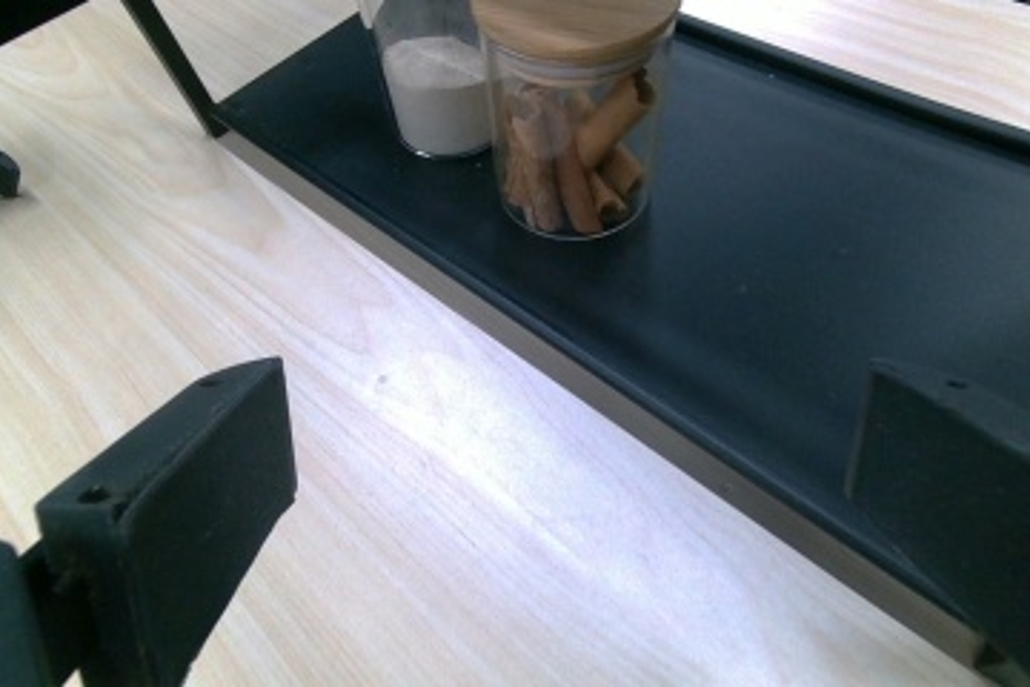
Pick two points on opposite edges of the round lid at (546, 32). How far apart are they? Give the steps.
Physical span ≈ 5.3 cm
Opposite edges: (484, 32), (659, 32)
Apparent span = 659 - 484 = 175 px
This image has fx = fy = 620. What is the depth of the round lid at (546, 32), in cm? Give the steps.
Depth = focal length × physical span / apparent span = 620 × 5.3 / 175 = 18.8 cm
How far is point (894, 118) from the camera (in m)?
0.274
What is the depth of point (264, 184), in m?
0.302
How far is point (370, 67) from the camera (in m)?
0.328
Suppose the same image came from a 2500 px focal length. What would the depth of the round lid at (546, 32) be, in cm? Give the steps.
Depth = focal length × physical span / apparent span = 2500 × 5.3 / 175 = 75.7 cm
